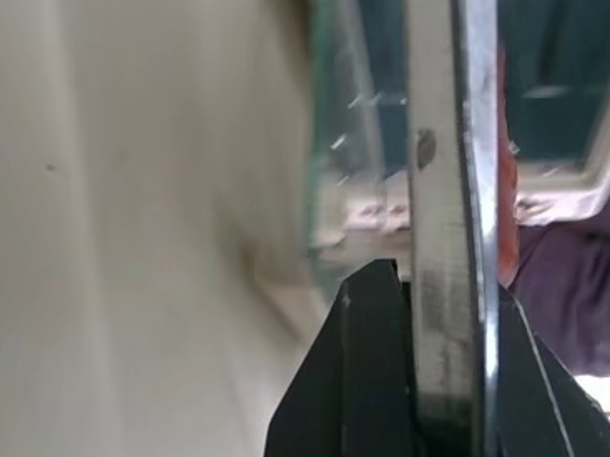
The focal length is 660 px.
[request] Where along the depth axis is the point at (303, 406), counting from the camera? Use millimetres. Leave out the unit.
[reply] 68
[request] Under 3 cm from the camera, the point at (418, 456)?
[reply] no
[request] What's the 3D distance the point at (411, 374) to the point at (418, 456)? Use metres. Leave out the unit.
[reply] 0.009
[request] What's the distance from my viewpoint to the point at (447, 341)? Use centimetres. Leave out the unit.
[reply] 6.0
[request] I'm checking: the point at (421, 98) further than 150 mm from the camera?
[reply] no
